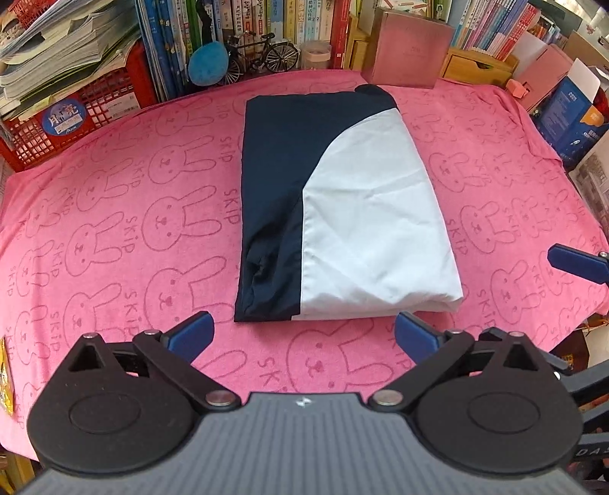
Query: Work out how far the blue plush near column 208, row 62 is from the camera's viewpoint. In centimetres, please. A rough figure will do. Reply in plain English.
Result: The depth is 36 cm.
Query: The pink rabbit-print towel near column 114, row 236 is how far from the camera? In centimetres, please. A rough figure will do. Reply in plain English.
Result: Its depth is about 29 cm.
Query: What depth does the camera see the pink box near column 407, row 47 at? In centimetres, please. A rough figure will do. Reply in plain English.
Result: Close to 40 cm.
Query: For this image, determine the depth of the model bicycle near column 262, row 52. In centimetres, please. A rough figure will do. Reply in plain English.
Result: 41 cm.
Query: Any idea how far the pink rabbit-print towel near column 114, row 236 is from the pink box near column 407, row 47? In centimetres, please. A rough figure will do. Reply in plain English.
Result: Best guess: 57 cm.
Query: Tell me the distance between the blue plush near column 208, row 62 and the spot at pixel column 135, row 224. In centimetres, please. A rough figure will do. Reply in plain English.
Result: Around 28 cm, point to point.
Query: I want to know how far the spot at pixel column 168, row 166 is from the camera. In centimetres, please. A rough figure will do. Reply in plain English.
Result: That's 34 cm.
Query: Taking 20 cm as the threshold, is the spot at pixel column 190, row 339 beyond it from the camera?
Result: no
